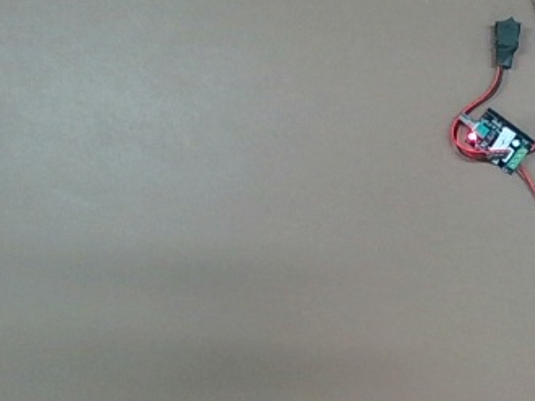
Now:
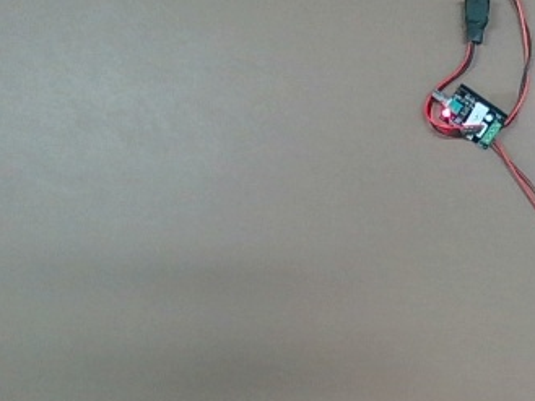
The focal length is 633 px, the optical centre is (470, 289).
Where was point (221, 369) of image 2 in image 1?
[235, 387]
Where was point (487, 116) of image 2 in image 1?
[513, 141]
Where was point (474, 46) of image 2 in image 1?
[502, 70]
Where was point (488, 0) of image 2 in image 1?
[519, 25]
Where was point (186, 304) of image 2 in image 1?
[201, 320]
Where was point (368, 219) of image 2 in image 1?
[389, 241]
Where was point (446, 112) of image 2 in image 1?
[472, 136]
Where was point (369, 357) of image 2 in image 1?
[386, 380]
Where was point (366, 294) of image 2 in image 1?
[385, 316]
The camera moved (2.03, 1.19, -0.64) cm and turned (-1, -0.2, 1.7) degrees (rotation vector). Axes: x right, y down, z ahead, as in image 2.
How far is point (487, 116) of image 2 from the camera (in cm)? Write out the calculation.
Match in image 1: (513, 141)
Lens distortion: small
With the camera's turn undone = (513, 141) rotated by (1, 0.2, -1.7) degrees = (511, 128)
Shift in x = 511 − 487 = 24 px
Pixels from centre = 511 − 470 = 41 px
Depth = (focal length × move right − pixels from centre × move ahead) ÷ shift = (633 × 2.03 − 41 × (-0.64)) ÷ 24 = (1284.99 − (-26.24)) ÷ 24 = 1311.23 ÷ 24 = 54.6 cm
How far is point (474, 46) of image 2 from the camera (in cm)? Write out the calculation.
Match in image 1: (502, 70)
Lens distortion: small
With the camera's turn undone = (502, 70) rotated by (1, 0.2, -1.7) degrees = (498, 57)
Shift in x = 498 − 474 = 24 px
Pixels from centre = 498 − 470 = 28 px
Depth = (focal length × move right − pixels from centre × move ahead) ÷ shift = (633 × 2.03 − 28 × (-0.64)) ÷ 24 = (1284.99 − (-17.92)) ÷ 24 = 1302.91 ÷ 24 = 54.3 cm
